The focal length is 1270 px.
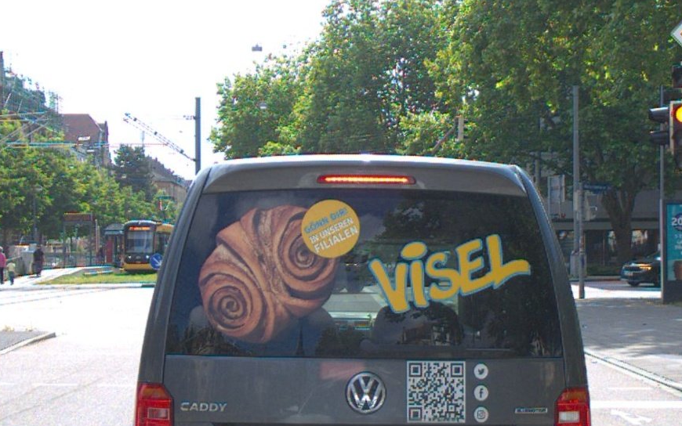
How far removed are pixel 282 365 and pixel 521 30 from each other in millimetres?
36040

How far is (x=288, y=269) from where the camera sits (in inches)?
168

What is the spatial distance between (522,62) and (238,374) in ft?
106

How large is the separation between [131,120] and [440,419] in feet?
174

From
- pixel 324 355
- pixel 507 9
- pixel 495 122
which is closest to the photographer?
pixel 324 355

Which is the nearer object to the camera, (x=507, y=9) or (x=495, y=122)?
(x=507, y=9)

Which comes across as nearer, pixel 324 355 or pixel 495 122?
pixel 324 355

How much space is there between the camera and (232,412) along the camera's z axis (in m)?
4.18

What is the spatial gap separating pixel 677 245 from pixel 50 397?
67.5 ft

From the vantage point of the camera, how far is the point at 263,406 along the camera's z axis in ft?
13.7

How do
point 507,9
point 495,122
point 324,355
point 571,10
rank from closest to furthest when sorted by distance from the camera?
point 324,355
point 571,10
point 507,9
point 495,122

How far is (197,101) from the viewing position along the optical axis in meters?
56.6

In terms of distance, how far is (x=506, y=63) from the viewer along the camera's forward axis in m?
36.3

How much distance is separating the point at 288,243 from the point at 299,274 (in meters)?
0.11

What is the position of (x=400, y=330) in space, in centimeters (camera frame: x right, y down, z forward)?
(30, 57, 643)

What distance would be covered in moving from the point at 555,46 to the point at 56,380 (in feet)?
92.6

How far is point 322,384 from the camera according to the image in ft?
13.6

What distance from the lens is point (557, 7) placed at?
34880 millimetres

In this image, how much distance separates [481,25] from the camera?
37.2 m

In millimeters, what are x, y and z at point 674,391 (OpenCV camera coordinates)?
(3586, 1825, 13524)

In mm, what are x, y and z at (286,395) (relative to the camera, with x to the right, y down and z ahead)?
(-179, 575, 4166)

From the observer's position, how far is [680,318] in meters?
24.3
